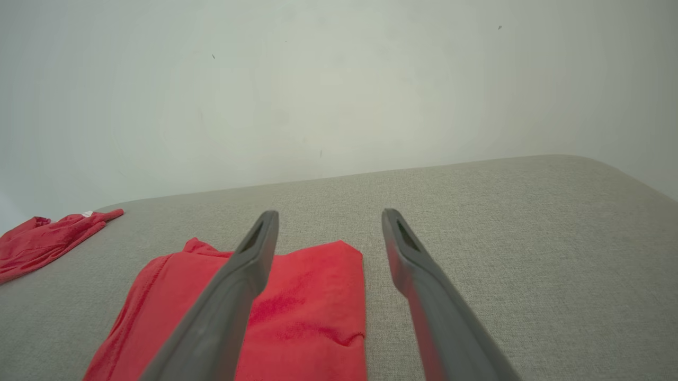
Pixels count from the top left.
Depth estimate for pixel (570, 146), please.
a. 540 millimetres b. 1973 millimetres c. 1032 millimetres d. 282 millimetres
a

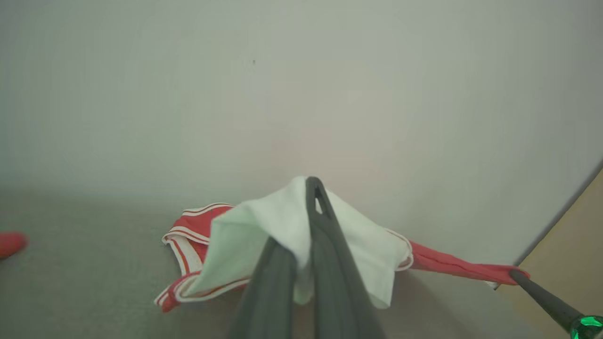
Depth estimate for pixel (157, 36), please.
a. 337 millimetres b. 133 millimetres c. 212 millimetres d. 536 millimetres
a

